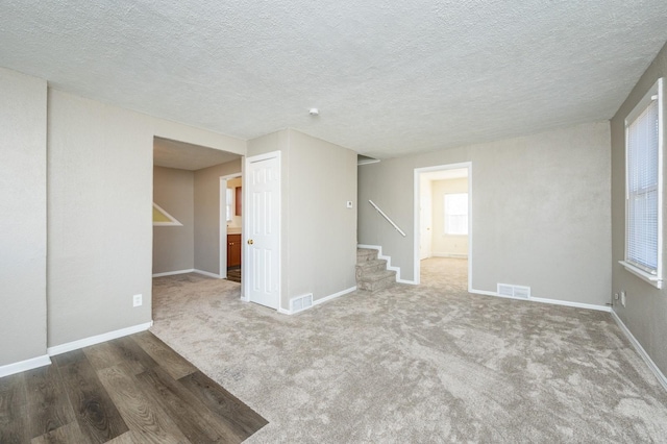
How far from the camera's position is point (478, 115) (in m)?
3.20

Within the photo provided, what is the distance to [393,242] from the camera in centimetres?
545

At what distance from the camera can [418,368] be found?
227 centimetres

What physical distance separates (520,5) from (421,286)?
14.0 feet

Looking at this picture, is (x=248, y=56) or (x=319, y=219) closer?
(x=248, y=56)

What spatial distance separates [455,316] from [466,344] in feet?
2.73

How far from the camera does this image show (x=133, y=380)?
84.0 inches

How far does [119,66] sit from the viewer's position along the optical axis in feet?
7.09

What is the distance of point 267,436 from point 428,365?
1.39 metres

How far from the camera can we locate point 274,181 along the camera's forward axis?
381cm

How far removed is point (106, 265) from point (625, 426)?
170 inches

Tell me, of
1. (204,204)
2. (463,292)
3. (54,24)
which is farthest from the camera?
(204,204)

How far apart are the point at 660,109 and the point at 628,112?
3.23 ft

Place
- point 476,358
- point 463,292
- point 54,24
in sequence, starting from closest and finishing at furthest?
point 54,24, point 476,358, point 463,292

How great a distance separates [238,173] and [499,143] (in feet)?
15.1

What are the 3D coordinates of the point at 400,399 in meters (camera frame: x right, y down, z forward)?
(0.45, 1.20, 1.87)

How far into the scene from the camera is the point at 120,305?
9.77 ft

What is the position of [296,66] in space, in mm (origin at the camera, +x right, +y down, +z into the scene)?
(-289, -1218, 2170)

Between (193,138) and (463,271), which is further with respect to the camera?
(463,271)

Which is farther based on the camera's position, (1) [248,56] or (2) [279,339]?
(2) [279,339]

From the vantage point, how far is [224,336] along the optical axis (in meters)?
2.91

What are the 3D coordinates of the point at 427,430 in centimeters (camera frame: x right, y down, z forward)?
(54, 120, 159)

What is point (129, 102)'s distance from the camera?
2.83 metres
